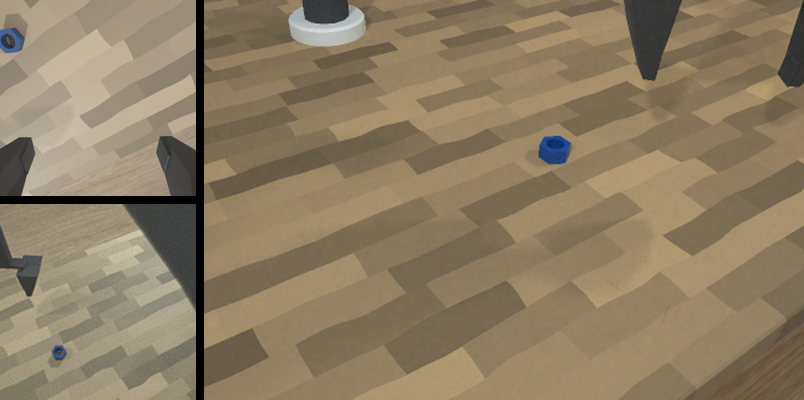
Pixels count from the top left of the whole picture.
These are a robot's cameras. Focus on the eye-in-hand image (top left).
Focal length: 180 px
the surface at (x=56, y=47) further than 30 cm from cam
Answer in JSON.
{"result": false}
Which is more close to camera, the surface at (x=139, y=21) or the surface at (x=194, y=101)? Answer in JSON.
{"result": "surface at (x=139, y=21)"}
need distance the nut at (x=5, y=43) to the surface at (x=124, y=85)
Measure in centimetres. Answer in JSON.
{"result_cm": 15.5}
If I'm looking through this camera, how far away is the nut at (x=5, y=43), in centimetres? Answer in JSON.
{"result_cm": 21.5}
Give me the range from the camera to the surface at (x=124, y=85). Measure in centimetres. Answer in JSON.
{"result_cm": 24.4}
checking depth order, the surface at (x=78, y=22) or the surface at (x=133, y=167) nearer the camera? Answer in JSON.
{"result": "surface at (x=78, y=22)"}
